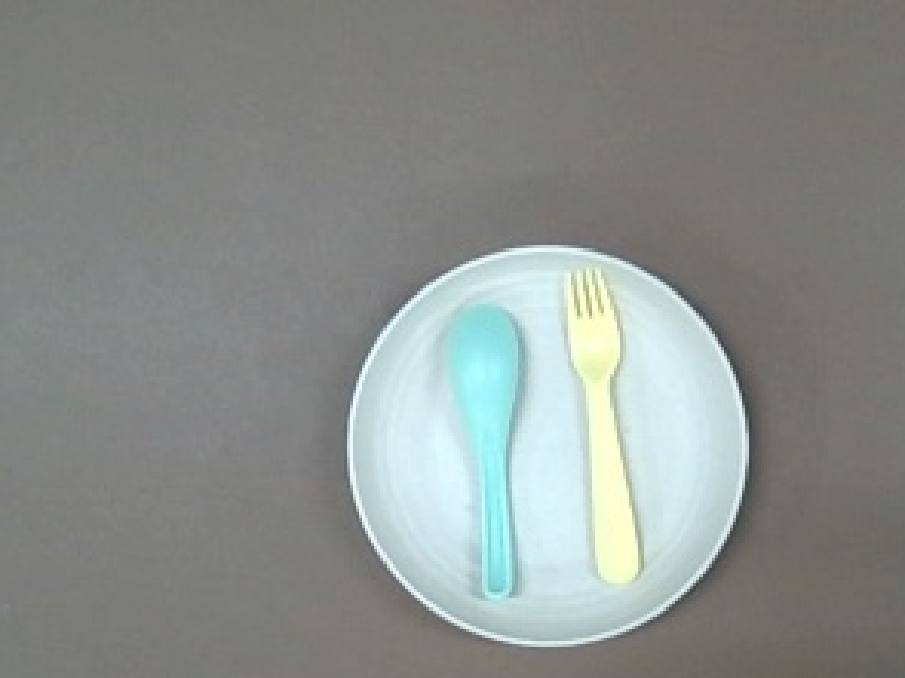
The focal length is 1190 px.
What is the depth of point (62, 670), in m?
0.61
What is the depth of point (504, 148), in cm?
59.6
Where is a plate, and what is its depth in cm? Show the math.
Location: (688, 449)
Endpoints: (355, 383), (737, 510)
Apparent size = sqrt((737 - 355)^2 + (510 - 383)^2) = 403 px
Real size: about 20.1 cm
Depth = focal length * real size / apparent size = 1190 * 20.1 / 403 = 59.4 cm
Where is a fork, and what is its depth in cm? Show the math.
Location: (602, 437)
Endpoints: (586, 267), (624, 584)
Apparent size = sqrt((624 - 586)^2 + (584 - 267)^2) = 319 px
Real size: about 16.0 cm
Depth = focal length * real size / apparent size = 1190 * 16.0 / 319 = 59.7 cm
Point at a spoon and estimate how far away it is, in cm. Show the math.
Location: (489, 418)
Endpoints: (483, 305), (483, 593)
Apparent size = 593 - 305 = 288 px
Real size: about 14.5 cm
Depth = focal length * real size / apparent size = 1190 * 14.5 / 288 = 59.9 cm
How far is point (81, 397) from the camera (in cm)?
60.2
